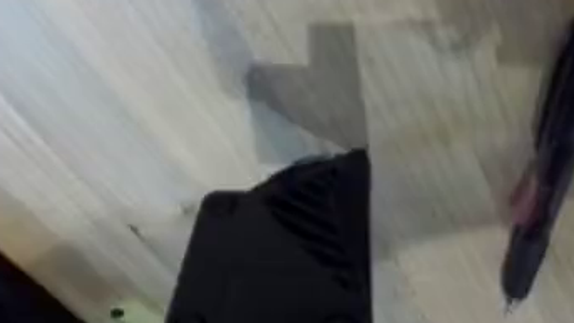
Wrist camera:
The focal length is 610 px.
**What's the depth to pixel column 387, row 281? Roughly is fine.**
Roughly 0.25 m

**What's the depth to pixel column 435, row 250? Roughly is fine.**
Roughly 0.24 m

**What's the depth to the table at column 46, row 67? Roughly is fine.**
Roughly 0.20 m

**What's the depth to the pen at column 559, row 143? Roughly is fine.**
Roughly 0.18 m

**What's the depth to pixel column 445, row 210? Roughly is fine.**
Roughly 0.22 m

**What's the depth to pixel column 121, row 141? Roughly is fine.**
Roughly 0.22 m

